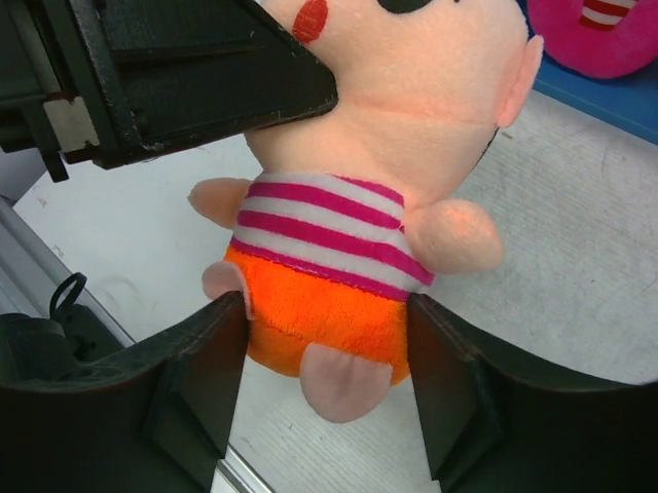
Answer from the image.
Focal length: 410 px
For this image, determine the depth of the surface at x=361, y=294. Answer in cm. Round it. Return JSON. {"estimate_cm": 13}
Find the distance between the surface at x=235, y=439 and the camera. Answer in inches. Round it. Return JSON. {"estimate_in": 12}
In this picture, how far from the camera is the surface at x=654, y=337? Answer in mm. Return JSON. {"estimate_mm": 279}
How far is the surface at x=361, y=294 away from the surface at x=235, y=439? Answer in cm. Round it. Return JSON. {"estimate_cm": 25}
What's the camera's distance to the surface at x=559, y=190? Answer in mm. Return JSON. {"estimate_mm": 326}
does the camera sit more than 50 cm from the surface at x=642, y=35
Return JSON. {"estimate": false}
